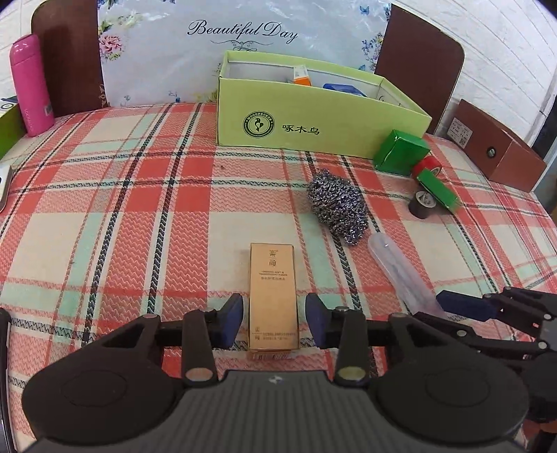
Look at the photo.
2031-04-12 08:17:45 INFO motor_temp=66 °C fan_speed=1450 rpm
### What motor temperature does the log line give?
66 °C

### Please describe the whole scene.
A black gripper reaches over a surface covered in reddish, striped, wood-like planks. A tan rectangular item lies between its fingers, with a dark patterned crumpled object and a pale tube-like item nearby. Farther back are a long light green open box, some small green and red items, and several brown boxes around the edges.

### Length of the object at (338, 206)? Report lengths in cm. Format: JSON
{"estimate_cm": 6.6}

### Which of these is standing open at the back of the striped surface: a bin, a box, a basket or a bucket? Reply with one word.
Box

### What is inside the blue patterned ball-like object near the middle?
It's dark grey or black, not blue, and no contents are visible.

